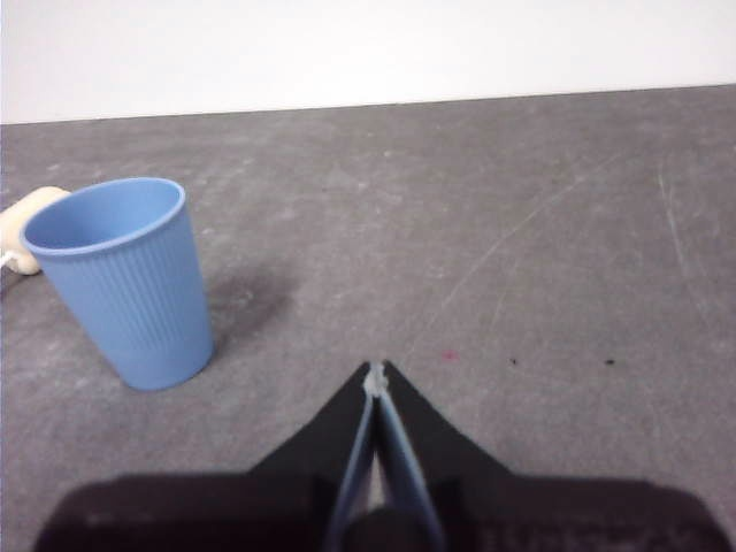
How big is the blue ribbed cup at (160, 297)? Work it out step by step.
Actual size ≈ 12.2 cm
Opposite edges: (84, 189), (205, 362)
Apparent size = √((205 - 84)² + (362 - 189)²) = 211 px
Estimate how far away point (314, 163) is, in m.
0.578
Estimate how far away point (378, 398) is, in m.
0.112
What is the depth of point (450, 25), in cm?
66.6
